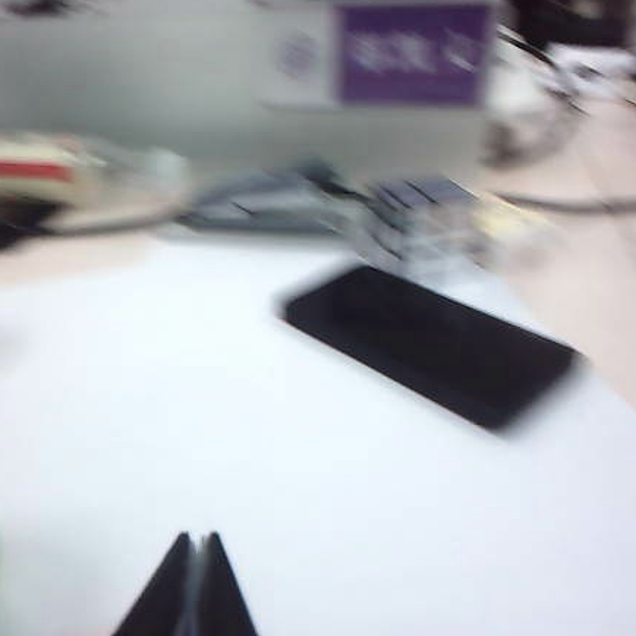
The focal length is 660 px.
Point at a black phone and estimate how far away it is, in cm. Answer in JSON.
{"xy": [471, 361], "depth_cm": 35.9}
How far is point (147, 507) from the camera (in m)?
0.30
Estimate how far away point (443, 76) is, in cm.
52.6
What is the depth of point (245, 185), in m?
0.53
